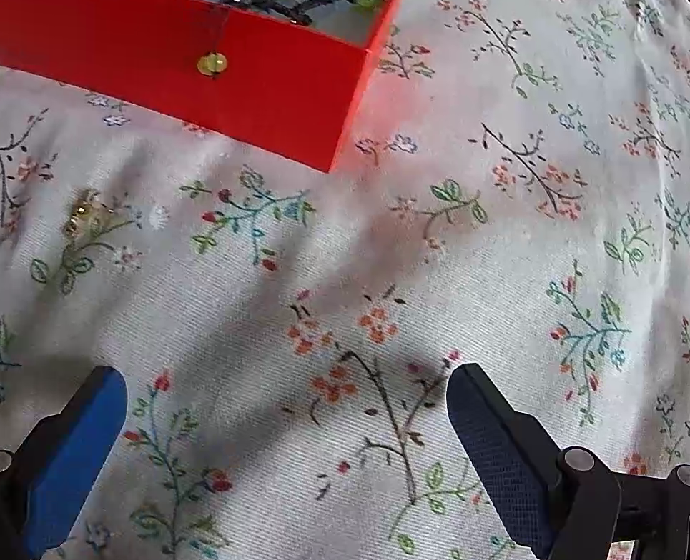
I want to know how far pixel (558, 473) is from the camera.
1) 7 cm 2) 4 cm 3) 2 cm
1) 7 cm
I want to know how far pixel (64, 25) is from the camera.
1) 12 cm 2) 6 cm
1) 12 cm
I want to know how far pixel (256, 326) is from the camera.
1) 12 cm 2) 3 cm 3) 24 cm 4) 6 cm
1) 12 cm
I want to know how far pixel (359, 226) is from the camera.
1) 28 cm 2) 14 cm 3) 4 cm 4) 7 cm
2) 14 cm
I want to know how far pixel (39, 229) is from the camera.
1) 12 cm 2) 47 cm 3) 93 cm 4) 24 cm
1) 12 cm
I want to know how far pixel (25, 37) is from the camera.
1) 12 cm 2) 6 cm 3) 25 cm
1) 12 cm
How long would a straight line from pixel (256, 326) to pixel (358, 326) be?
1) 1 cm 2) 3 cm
2) 3 cm
